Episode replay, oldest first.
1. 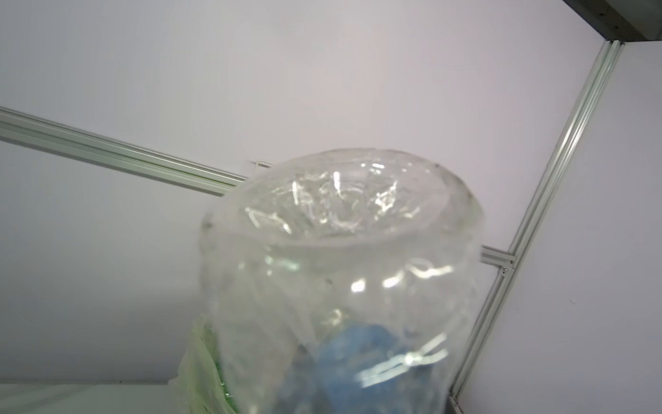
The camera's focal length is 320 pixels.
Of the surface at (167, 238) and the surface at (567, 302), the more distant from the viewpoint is the surface at (567, 302).
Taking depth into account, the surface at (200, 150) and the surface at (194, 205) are 9.3 cm apart.
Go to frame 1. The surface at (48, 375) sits 62.5 cm from the camera.
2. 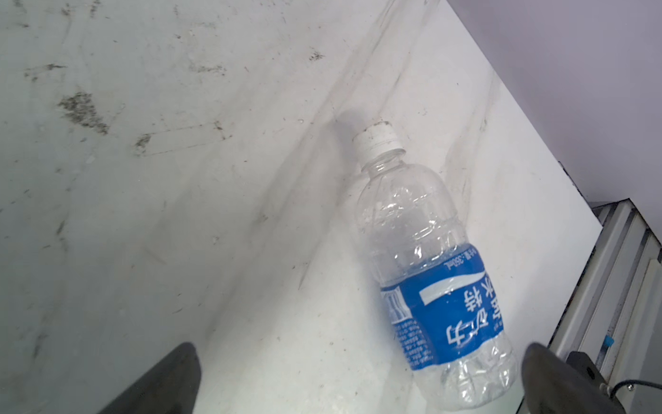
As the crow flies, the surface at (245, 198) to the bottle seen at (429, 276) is 12.1 cm.
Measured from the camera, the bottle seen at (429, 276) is 17.9 cm away.
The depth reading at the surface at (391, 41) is 28.7 cm.
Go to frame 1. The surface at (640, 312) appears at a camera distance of 57.3 cm.
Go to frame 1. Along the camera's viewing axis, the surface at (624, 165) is 63.1 cm out.
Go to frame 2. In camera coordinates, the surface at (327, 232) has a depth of 22.3 cm.
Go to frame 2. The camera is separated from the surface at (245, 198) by 21.0 cm.
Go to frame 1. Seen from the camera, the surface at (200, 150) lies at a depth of 55.3 cm.
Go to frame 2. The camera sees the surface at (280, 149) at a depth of 22.6 cm.
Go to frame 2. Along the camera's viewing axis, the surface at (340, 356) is 20.8 cm out.
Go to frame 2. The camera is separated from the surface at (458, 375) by 17.6 cm.
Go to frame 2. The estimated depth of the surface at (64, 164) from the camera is 18.4 cm.
